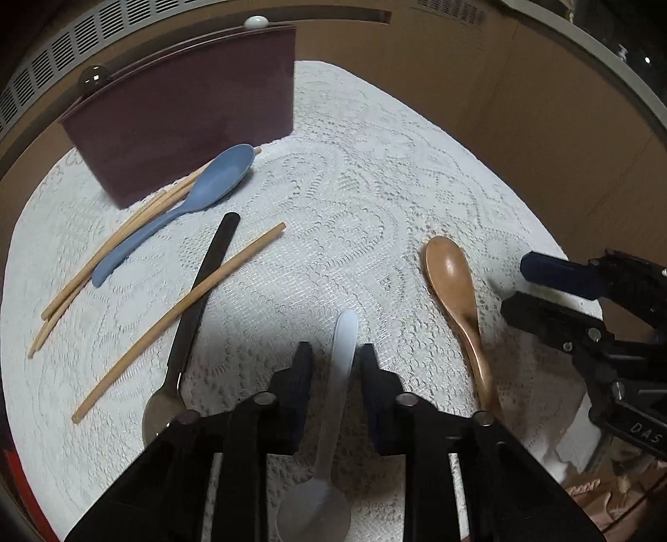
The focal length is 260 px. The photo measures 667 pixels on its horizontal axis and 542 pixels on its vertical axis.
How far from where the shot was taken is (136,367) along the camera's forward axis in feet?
0.366

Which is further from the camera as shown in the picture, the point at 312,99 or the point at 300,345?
the point at 312,99

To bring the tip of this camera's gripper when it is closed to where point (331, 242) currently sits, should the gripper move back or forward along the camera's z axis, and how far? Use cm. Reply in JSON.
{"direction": "forward", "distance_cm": 2.6}

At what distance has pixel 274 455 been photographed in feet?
0.333

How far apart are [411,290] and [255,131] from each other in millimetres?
176

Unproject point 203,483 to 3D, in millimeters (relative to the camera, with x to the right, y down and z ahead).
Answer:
(-37, 57, 48)

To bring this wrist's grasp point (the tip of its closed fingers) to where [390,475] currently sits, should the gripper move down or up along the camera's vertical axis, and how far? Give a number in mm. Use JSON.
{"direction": "down", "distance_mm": 63}

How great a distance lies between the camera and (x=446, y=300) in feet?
0.452

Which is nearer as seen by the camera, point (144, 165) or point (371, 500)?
point (371, 500)

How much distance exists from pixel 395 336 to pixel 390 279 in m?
0.034

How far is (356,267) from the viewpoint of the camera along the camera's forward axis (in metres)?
0.150

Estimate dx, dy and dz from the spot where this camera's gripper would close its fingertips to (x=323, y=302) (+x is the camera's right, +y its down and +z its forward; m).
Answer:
(-0.006, -0.023, 0.009)

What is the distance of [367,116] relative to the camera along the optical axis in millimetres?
231

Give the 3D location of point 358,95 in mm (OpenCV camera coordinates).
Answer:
(30, -229, 255)

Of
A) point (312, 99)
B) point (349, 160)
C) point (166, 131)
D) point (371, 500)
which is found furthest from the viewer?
point (312, 99)

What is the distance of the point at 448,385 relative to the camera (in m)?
0.123

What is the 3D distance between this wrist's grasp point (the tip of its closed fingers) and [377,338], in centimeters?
2.3

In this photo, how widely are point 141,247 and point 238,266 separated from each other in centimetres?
8.2

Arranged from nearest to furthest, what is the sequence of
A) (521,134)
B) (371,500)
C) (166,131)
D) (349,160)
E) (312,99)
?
(371,500), (166,131), (349,160), (312,99), (521,134)

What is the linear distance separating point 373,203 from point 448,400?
136 millimetres

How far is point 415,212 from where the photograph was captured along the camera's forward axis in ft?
0.568

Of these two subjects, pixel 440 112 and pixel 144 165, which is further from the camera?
pixel 440 112

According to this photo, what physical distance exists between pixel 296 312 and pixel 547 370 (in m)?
0.177

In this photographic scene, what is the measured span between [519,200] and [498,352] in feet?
0.529

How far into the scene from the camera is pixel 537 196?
0.563 m

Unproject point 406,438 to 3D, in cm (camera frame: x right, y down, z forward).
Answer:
(2.2, 4.9, 6.7)

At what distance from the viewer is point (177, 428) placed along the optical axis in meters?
0.058
